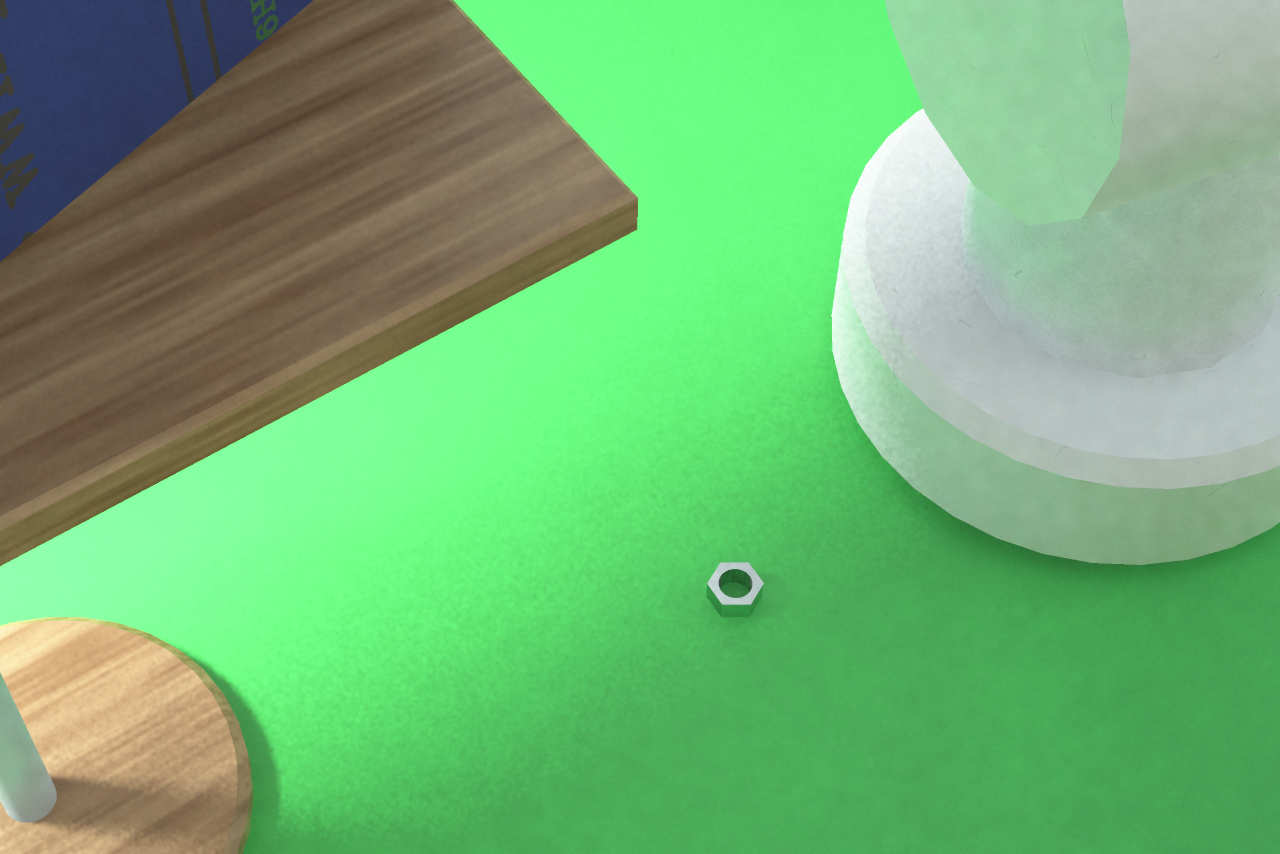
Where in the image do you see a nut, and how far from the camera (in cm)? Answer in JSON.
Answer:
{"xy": [737, 576], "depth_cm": 41.6}

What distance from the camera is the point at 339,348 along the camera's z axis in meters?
0.245

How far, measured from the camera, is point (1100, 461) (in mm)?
395

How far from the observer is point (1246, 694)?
0.406 meters

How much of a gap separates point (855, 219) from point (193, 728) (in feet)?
0.543

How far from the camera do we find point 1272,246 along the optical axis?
1.256 ft

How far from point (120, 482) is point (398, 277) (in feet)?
0.133

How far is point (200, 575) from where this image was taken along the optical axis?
417 millimetres

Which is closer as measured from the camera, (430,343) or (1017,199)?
(1017,199)

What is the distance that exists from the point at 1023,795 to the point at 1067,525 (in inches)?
2.11

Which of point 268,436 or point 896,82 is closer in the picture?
point 268,436

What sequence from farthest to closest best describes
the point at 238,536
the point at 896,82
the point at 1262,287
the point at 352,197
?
1. the point at 896,82
2. the point at 238,536
3. the point at 1262,287
4. the point at 352,197

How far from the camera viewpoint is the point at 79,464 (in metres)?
0.234

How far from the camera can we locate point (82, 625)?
1.316 ft

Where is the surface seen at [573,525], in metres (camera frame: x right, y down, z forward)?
(-0.013, 0.020, 0.426)

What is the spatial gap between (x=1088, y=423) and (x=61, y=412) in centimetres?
22.0

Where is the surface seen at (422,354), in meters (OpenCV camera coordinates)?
(-0.046, -0.015, 0.450)

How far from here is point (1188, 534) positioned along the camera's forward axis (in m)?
0.410
